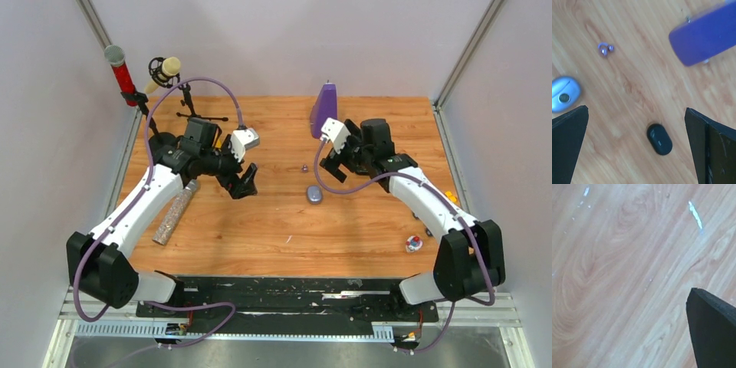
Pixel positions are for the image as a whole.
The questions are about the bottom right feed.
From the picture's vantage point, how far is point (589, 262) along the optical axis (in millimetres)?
332

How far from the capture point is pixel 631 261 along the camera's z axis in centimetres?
34.4

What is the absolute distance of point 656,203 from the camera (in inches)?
13.64

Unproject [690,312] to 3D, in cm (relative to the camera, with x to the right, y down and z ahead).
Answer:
(1.7, 1.4, 15.3)

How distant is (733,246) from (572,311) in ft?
0.545

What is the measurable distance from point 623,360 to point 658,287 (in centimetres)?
7.5

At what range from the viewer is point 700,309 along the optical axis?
0.139 metres

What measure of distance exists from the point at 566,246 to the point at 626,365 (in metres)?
0.123

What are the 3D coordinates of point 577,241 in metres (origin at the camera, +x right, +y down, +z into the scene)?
(-0.061, -0.032, 0.328)

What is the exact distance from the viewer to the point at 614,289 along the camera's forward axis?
34.2 centimetres

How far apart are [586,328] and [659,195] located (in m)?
0.139

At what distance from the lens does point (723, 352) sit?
0.387 feet

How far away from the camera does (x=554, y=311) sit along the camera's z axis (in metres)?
0.327

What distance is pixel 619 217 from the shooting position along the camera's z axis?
33.7 cm

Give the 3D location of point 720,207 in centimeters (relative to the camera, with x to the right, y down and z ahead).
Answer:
(7.1, -6.6, 36.5)

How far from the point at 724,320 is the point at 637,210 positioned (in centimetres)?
23.8

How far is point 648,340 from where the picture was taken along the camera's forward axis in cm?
35.5
